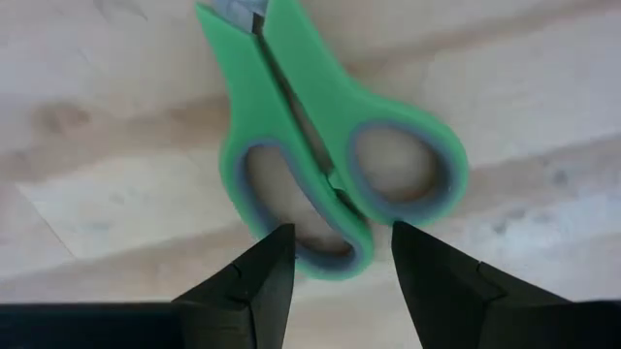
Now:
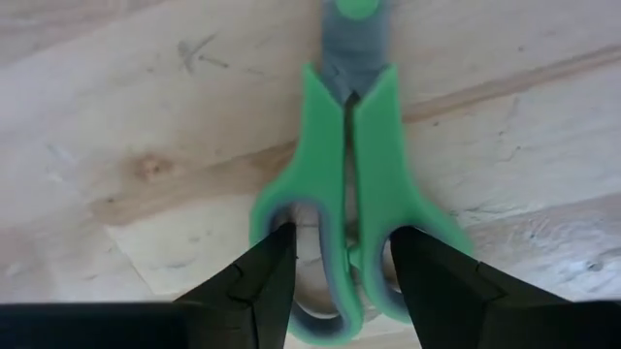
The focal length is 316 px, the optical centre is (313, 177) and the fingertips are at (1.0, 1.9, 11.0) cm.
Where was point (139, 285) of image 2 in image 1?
[58, 249]
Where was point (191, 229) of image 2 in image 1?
[115, 187]
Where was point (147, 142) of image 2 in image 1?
[60, 91]
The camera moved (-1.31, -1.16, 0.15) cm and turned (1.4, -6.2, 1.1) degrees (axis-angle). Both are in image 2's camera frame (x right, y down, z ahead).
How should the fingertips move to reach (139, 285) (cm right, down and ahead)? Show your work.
In image 1: (58, 249)
Lens distortion: small
Corrected for the turn = (58, 249) rotated by (-1.4, 6.2, -1.1) degrees = (110, 256)
Disparity in x = 110 - 139 = -29 px
Pixels from centre = 110 - 313 = -203 px
Depth = (focal length * move right - pixels from centre * move ahead) / disparity = (316 * (-1.31) - (-203) * 0.15) / (-29) = (-413.96 - (-30.45)) / (-29) = -383.51 / (-29) = 13.2 cm
Right of the camera ≈ -7.4 cm
Down from the camera ≈ 4.6 cm
Offset = (right, down, depth) - fingertips = (-7.4, 4.6, 13.2) - (1.0, 1.9, 11.0) = (-8.4, 2.7, 2.2) cm
Between the fingers? no
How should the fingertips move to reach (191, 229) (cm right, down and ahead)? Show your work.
In image 1: (115, 187)
Lens distortion: small
Corrected for the turn = (115, 187) rotated by (-1.4, 6.2, -1.1) degrees = (160, 197)
Disparity in y = 197 - 229 = -32 px
Pixels from centre = 197 - 177 = 20 px
Depth = (focal length * move down - pixels from centre * move ahead) / disparity = (316 * (-1.16) - 20 * 0.15) / (-32) = (-366.56 - 3) / (-32) = -369.56 / (-32) = 11.5 cm
Right of the camera = (x - centre x) * depth / focal length = (191 - 313) * 11.5 / 316 = -4.4 cm
Down from the camera = (y - centre y) * depth / focal length = (229 - 177) * 11.5 / 316 = 1.9 cm
Offset = (right, down, depth) - fingertips = (-4.4, 1.9, 11.5) - (1.0, 1.9, 11.0) = (-5.4, 0.0, 0.5) cm
Between the fingers? no
